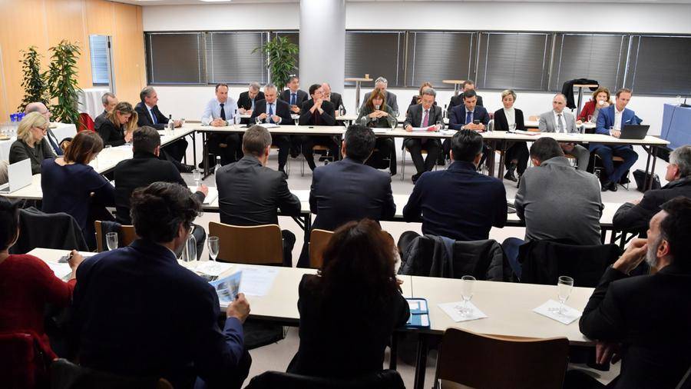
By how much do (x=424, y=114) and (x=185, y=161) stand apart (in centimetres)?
377

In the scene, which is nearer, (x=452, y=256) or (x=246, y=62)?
(x=452, y=256)

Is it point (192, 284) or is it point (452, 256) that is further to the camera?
point (452, 256)

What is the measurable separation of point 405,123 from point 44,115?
15.1 ft

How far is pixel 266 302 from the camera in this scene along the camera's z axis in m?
2.24

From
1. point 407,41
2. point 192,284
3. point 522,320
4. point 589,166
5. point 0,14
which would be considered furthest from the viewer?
point 407,41

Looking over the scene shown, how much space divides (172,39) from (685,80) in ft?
39.6

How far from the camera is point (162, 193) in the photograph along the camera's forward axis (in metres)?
1.78

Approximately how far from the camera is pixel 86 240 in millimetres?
3725

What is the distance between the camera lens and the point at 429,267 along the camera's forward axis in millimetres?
2762

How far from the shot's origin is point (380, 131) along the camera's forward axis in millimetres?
7102

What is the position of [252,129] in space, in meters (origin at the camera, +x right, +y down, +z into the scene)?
(-0.65, -0.45, 3.58)

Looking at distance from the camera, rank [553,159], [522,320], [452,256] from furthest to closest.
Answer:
1. [553,159]
2. [452,256]
3. [522,320]

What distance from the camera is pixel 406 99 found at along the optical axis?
12102 millimetres

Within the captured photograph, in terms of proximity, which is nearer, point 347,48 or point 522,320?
point 522,320

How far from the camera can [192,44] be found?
41.6 ft

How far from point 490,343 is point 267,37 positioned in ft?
38.2

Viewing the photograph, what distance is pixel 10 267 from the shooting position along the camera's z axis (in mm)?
1840

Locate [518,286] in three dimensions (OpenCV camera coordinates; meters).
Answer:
(0.84, 0.44, 2.46)

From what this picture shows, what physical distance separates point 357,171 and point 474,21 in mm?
9361

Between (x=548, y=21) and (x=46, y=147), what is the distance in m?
10.2

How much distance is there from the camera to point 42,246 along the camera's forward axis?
9.90 feet

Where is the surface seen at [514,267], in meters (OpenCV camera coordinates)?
(1.10, 0.47, 3.32)
